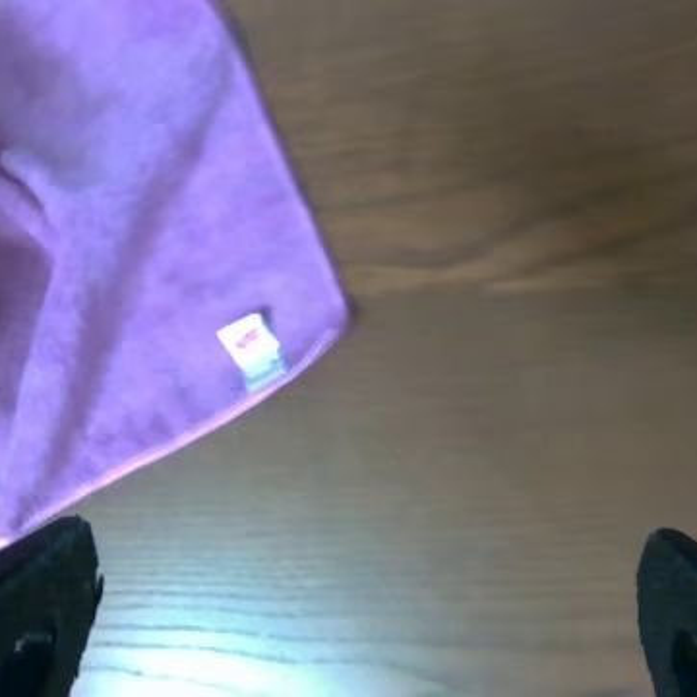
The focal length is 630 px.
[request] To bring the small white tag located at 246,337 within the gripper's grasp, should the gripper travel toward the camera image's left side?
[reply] Yes.
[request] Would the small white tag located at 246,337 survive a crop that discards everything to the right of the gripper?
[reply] Yes.
